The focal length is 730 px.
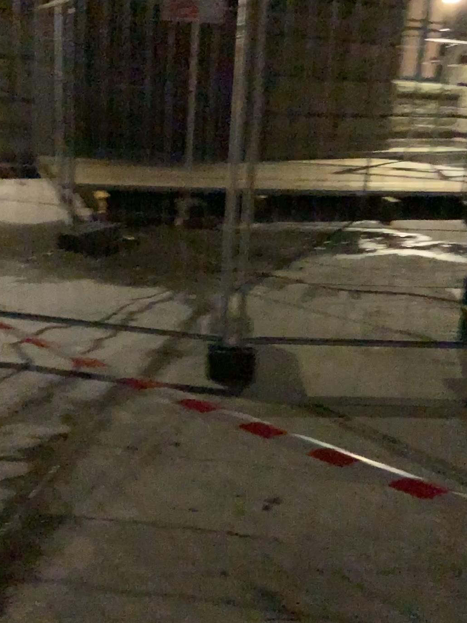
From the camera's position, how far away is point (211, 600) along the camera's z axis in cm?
201

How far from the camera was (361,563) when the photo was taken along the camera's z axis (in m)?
2.21

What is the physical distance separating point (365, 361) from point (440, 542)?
150 centimetres

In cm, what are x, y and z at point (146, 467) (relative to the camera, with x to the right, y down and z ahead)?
(-32, 58, 268)

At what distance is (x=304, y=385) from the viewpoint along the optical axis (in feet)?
11.6

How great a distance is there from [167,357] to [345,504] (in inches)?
57.0

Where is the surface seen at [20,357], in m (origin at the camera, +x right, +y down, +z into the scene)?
(-1.05, 0.23, 3.58)

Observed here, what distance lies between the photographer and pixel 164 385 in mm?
3390

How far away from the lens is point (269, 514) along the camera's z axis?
243 cm

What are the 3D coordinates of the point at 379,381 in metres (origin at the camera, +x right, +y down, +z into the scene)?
(0.72, 0.35, 3.58)

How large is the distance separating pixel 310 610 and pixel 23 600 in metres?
0.78

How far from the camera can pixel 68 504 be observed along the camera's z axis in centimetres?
242

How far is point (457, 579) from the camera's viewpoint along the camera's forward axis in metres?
2.16

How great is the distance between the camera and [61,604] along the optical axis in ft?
6.42

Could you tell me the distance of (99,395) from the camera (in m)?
3.25
